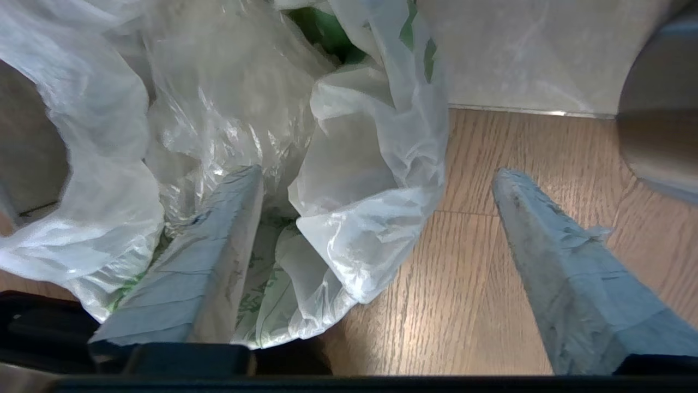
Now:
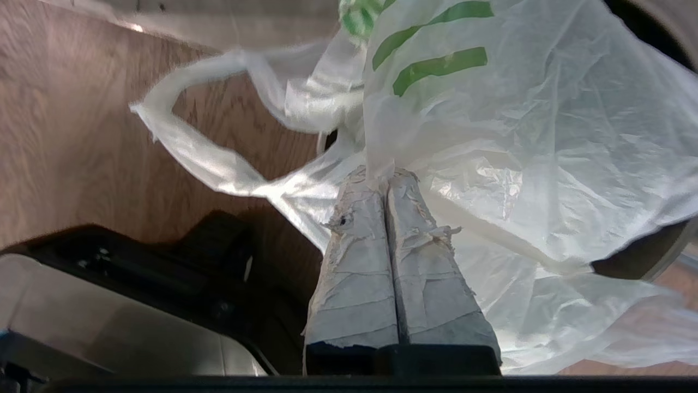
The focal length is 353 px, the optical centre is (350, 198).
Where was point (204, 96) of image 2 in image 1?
hidden
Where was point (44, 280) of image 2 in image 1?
out of view
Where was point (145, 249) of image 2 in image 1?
[56, 305]
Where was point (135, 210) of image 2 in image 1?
hidden
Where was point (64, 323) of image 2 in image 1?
out of view
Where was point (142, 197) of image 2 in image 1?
hidden
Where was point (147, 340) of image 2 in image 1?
out of view
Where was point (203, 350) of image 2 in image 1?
out of view
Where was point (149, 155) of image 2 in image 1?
hidden
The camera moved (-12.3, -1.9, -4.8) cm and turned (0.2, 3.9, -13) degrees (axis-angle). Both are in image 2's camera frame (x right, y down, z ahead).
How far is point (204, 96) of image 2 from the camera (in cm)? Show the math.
In image 1: hidden, so can't triangulate
Depth by eye ≈ 52.6 cm
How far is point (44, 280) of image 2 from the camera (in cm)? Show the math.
In image 1: out of view, so can't triangulate
Depth by eye ≈ 34.0 cm
